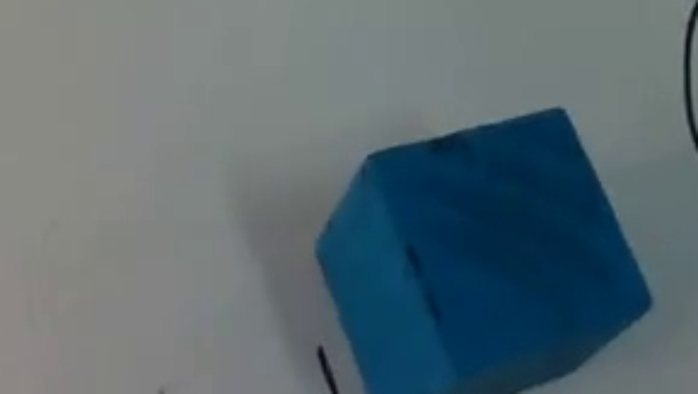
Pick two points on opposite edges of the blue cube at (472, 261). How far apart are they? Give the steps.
Physical span ~ 6.7 cm
Edge pixels: (340, 311), (612, 210)
Span in the image = sqrt((612 - 340)**2 + (311 - 210)**2) = 290 px
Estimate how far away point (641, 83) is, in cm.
40.8
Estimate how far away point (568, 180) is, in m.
0.317
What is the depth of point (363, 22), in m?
0.385
